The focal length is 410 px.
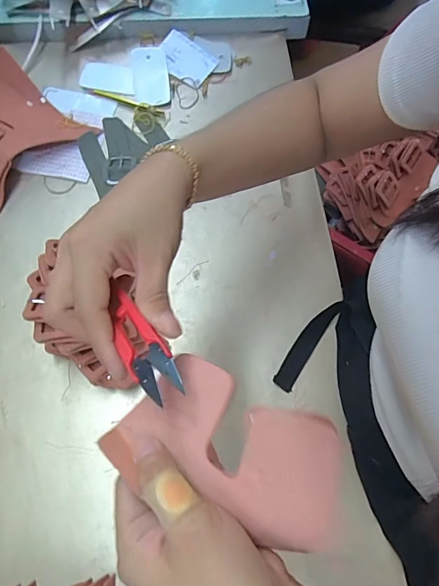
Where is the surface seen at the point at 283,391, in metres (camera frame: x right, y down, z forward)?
(0.071, 0.109, 0.456)

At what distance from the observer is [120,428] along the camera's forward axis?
0.240 metres

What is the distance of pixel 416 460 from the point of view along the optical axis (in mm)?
334

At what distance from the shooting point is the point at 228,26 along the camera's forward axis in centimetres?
64.7

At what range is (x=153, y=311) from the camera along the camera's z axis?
23.5 centimetres

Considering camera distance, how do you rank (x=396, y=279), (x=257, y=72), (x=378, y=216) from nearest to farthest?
1. (x=396, y=279)
2. (x=257, y=72)
3. (x=378, y=216)

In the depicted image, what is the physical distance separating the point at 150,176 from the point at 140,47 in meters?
0.474

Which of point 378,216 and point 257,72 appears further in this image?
point 378,216

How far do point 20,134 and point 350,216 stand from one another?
0.530m

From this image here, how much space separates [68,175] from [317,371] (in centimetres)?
41.0

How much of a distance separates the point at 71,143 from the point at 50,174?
5.2 cm

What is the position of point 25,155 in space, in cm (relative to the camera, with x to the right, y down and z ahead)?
(-25.9, -18.4, 55.1)

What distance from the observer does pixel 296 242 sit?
0.529m

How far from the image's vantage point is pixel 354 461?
0.423 m

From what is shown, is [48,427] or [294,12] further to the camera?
[294,12]

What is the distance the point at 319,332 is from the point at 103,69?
504mm

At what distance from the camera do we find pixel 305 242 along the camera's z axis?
1.728ft

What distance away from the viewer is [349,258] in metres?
0.701

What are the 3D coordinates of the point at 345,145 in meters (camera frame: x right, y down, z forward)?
(0.111, -0.130, 0.364)

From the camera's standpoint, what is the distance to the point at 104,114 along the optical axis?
0.592 meters

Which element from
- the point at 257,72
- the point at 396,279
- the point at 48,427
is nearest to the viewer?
the point at 396,279

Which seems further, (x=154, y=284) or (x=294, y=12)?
(x=294, y=12)

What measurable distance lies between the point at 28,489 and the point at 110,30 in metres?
0.637
